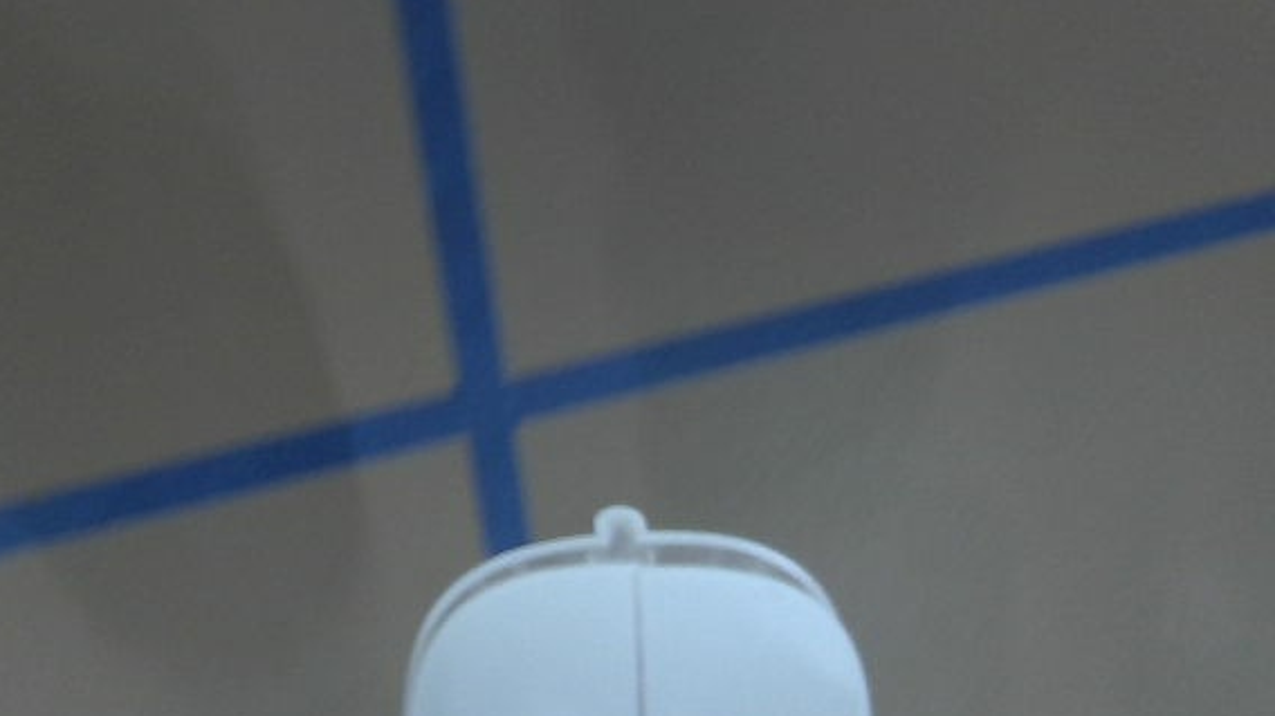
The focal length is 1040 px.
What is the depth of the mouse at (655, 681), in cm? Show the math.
Physical span ≈ 5.7 cm
Edge pixels: (407, 681), (867, 681)
Span in pixels = 867 - 407 = 460 px
Depth = focal length × physical span / span in pixels = 1040 × 5.7 / 460 = 12.9 cm
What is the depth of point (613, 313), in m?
0.212
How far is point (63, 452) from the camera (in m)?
0.192
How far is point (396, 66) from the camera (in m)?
0.188
